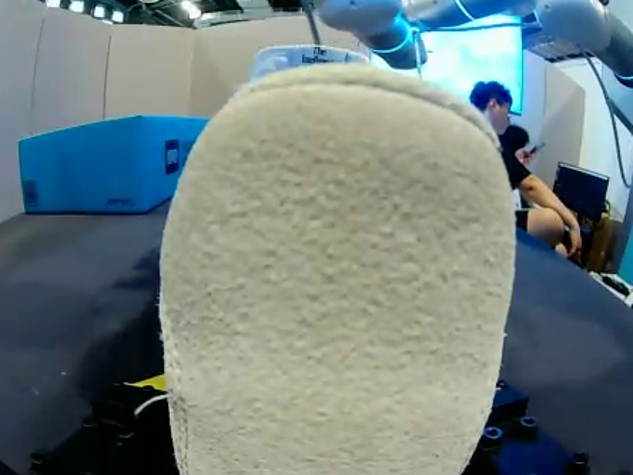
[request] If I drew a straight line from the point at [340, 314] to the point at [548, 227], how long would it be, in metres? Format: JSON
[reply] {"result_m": 1.226}
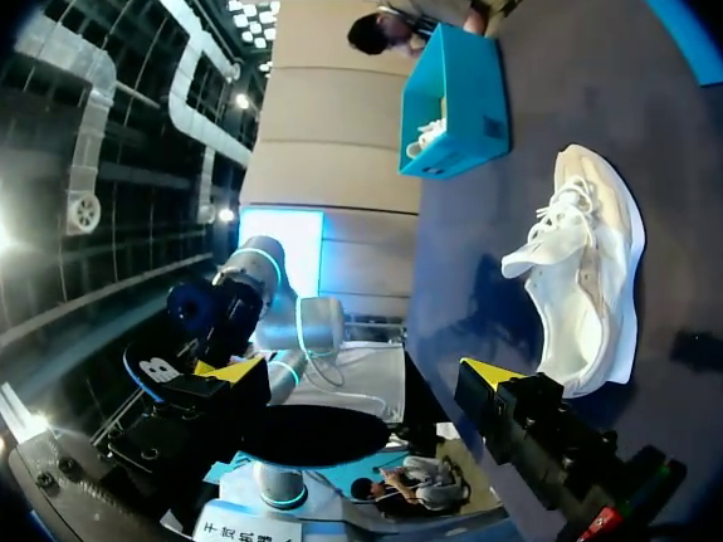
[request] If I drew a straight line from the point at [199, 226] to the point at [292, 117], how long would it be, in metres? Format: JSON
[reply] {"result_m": 5.149}
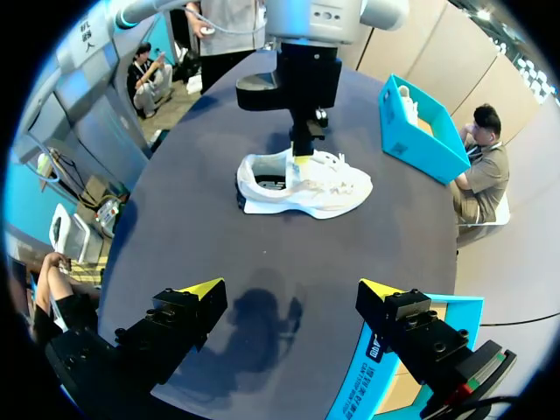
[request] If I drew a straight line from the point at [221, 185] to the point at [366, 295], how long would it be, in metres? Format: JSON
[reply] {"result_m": 0.376}
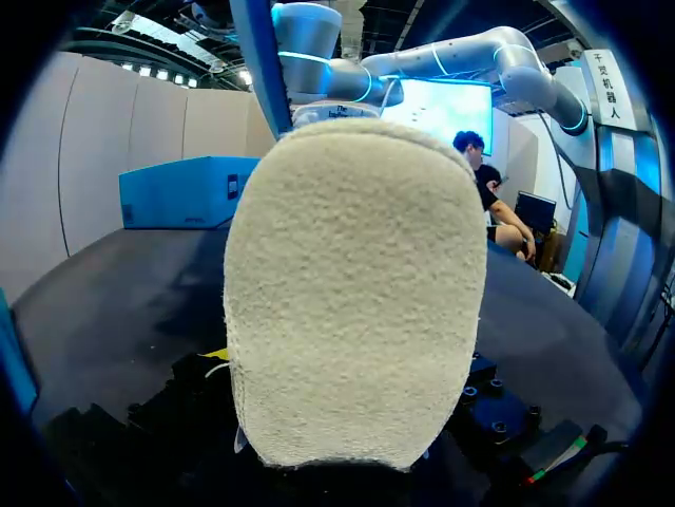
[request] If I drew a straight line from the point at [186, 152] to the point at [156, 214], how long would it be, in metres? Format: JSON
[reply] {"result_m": 2.213}
